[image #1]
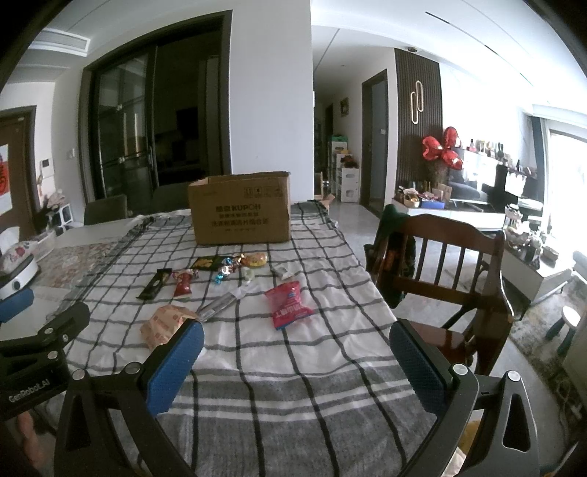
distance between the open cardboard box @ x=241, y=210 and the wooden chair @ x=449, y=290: 560 mm
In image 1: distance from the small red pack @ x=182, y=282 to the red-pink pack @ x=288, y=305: 192 mm
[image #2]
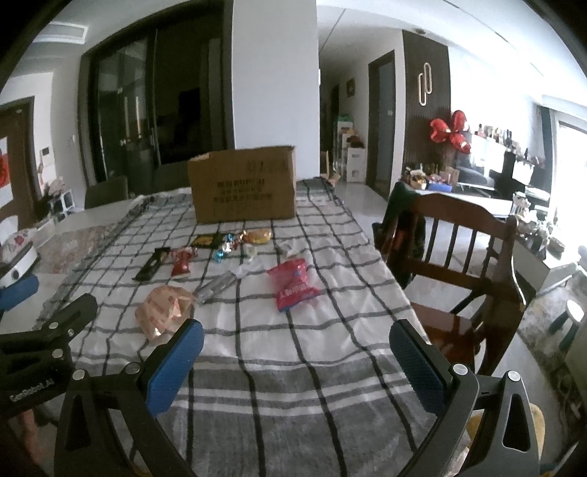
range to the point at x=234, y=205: 469 mm
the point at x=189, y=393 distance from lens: 164 mm
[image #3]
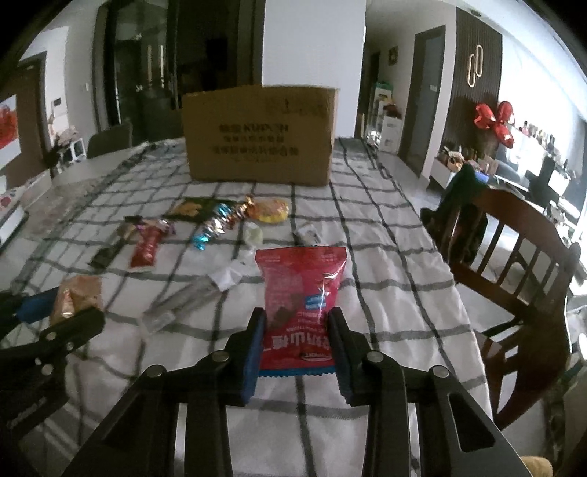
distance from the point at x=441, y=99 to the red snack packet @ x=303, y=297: 2734 mm
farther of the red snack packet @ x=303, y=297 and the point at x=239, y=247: the point at x=239, y=247
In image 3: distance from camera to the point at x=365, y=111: 3167 mm
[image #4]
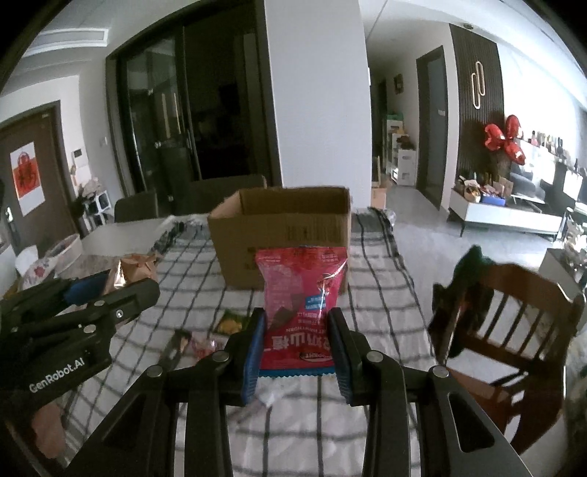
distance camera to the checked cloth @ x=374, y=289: 389 mm
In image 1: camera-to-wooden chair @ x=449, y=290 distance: 495 mm
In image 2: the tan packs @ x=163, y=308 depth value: 226 mm
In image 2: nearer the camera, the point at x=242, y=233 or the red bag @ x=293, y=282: the red bag @ x=293, y=282
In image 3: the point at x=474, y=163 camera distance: 1642 mm
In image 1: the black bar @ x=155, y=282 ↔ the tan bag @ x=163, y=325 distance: 154 mm
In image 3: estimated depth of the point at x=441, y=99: 1637 mm
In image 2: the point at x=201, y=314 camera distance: 257 mm
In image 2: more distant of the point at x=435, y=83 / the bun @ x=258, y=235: the point at x=435, y=83
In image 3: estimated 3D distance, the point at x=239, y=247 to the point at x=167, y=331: 111 mm
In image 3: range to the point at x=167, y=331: 148 mm
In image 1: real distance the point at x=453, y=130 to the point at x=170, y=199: 2975 mm
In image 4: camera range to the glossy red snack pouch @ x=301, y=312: 111 mm
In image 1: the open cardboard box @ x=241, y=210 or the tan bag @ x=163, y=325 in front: the tan bag
